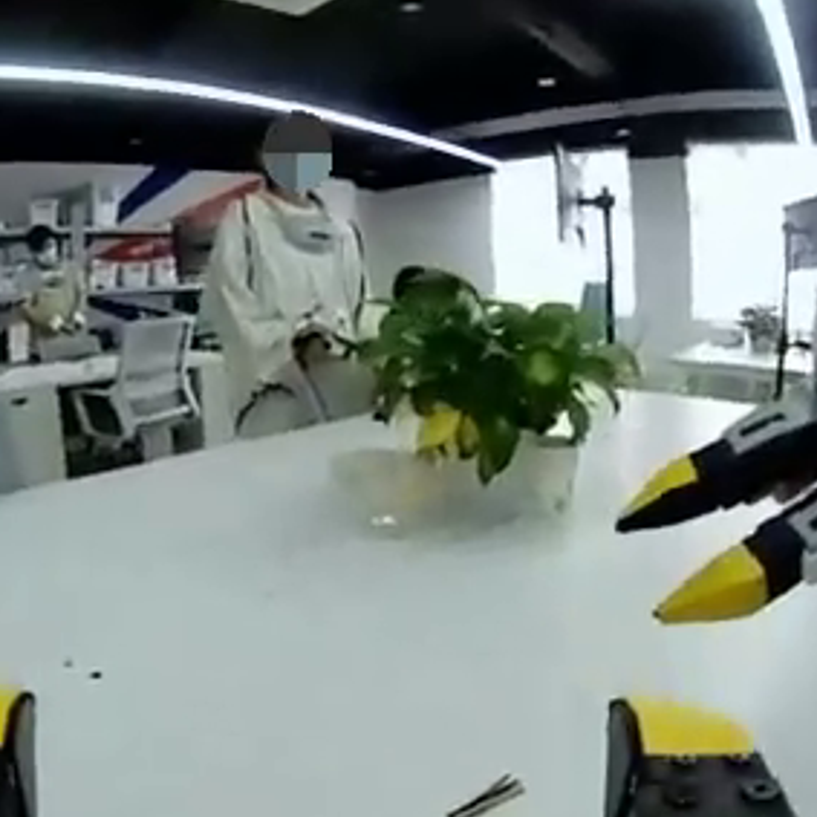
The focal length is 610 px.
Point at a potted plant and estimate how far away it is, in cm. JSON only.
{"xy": [500, 382], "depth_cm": 74.2}
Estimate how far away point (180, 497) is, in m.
0.95
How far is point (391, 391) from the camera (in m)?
0.87
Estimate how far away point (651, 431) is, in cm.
127.0
